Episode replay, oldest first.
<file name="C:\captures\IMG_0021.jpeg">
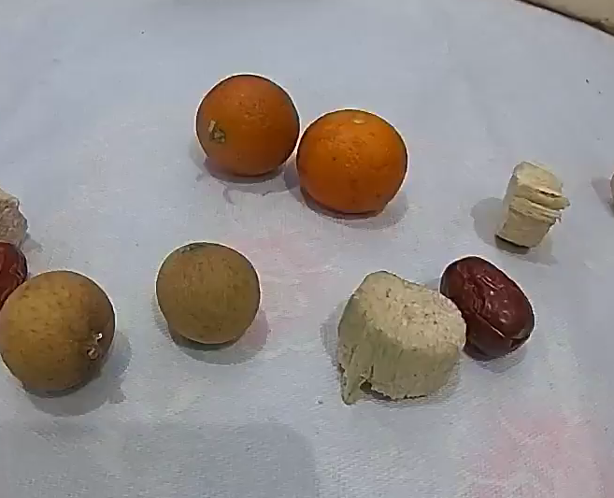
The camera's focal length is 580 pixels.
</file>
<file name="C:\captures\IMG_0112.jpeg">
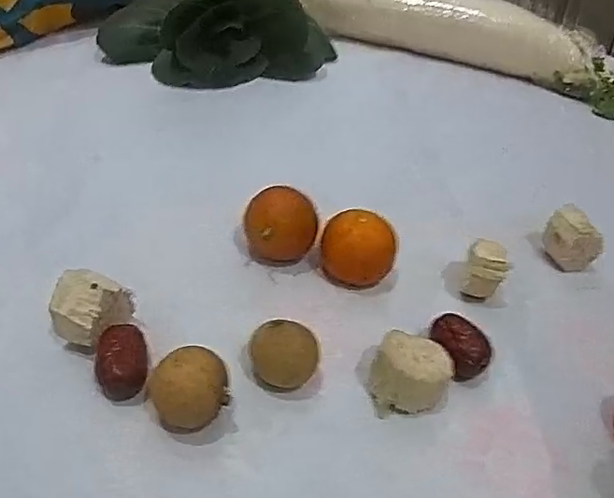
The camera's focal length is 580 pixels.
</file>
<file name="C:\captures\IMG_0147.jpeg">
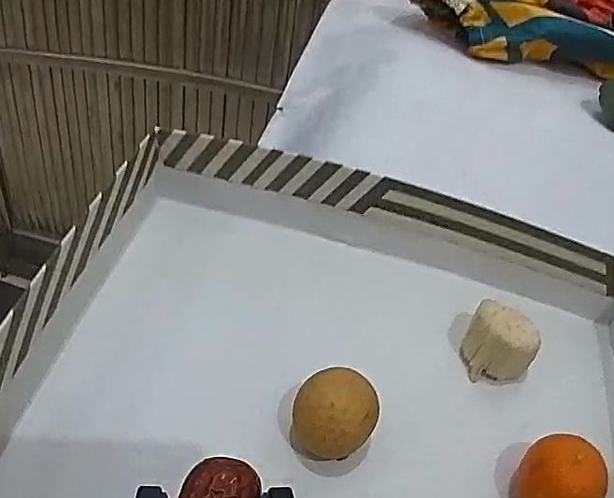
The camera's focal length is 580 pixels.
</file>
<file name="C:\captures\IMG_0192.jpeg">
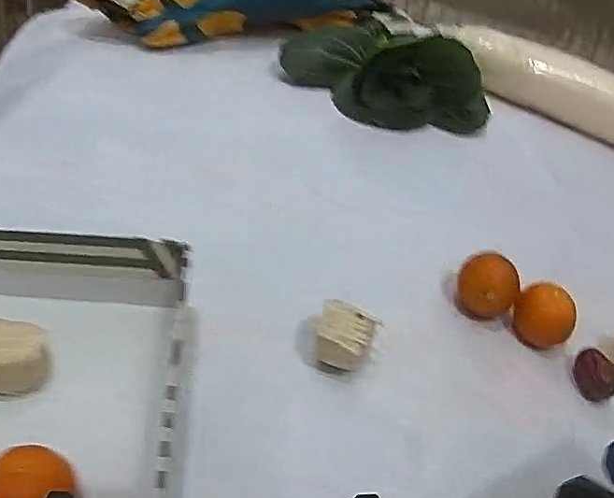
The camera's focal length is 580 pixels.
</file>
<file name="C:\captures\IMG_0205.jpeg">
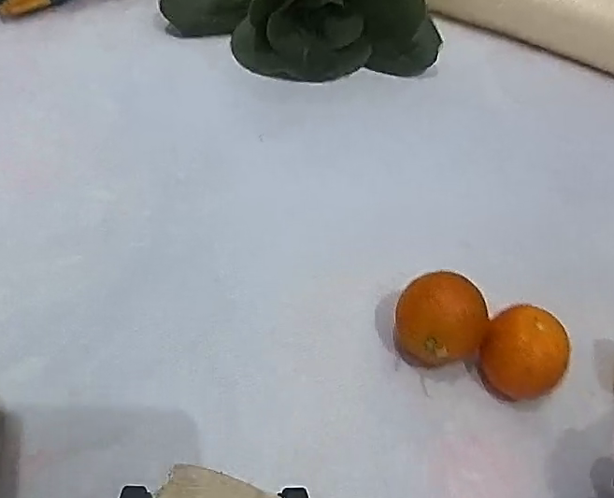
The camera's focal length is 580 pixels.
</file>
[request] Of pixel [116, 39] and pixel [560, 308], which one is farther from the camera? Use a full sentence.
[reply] Out of pixel [560, 308] and pixel [116, 39], the one further from the camera is pixel [116, 39].
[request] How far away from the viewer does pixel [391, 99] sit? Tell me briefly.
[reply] The range from the camera to pixel [391, 99] is 31.7 centimeters.
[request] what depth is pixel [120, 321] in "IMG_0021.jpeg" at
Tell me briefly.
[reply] Measured from the camera, pixel [120, 321] in "IMG_0021.jpeg" is 13.9 centimeters away.
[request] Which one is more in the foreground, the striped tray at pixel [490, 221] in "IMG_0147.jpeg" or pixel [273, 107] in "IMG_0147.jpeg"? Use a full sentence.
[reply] Of the striped tray at pixel [490, 221] in "IMG_0147.jpeg" and pixel [273, 107] in "IMG_0147.jpeg", the one in front from the camera's view is the striped tray at pixel [490, 221] in "IMG_0147.jpeg".
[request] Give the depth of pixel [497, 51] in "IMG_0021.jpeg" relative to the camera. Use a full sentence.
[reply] Seen from the camera, pixel [497, 51] in "IMG_0021.jpeg" lies at a depth of 31.0 centimeters.
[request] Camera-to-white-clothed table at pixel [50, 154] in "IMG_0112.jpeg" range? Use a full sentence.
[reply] The estimated depth of the white-clothed table at pixel [50, 154] in "IMG_0112.jpeg" from the camera is 30.2 centimeters.
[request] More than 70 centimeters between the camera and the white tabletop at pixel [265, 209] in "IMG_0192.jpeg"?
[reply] nope
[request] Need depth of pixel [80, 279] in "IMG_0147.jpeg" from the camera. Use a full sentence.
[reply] Looking through the camera, pixel [80, 279] in "IMG_0147.jpeg" is about 19.1 centimeters away.
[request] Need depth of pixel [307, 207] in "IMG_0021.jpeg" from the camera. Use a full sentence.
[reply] In camera coordinates, pixel [307, 207] in "IMG_0021.jpeg" has a depth of 18.1 centimeters.
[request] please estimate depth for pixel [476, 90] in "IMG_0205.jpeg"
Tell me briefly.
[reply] From the lens, pixel [476, 90] in "IMG_0205.jpeg" is about 34.7 centimeters away.
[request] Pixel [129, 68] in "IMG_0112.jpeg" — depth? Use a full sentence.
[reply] Pixel [129, 68] in "IMG_0112.jpeg" has a depth from the camera of 40.0 centimeters.
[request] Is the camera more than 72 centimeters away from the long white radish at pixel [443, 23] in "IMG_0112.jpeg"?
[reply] nope
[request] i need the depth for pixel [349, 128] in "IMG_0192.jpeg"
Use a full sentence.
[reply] The z-distance from the camera to pixel [349, 128] in "IMG_0192.jpeg" is 40.6 centimeters.
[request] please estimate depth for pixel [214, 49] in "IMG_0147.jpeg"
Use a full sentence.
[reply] The distance between the lens and pixel [214, 49] in "IMG_0147.jpeg" is 80.5 centimeters.
